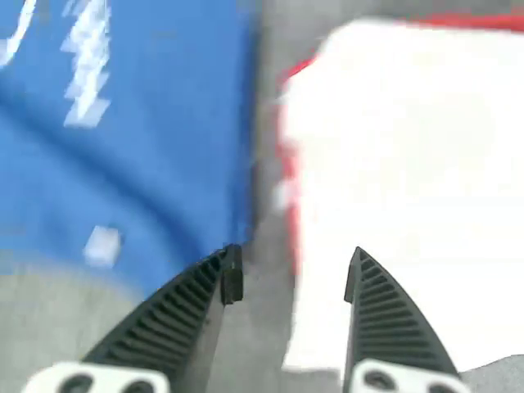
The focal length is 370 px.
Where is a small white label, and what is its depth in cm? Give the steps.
Location: (102, 246)
Edges: (85, 244), (119, 249)
Apparent size = √((119 - 85)² + (249 - 244)²) = 34 px
True size ≈ 2.1 cm
Depth = focal length × true size / apparent size = 370 × 2.1 / 34 = 22.9 cm
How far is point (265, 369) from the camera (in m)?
0.255
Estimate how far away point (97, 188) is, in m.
0.224
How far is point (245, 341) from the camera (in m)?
0.250
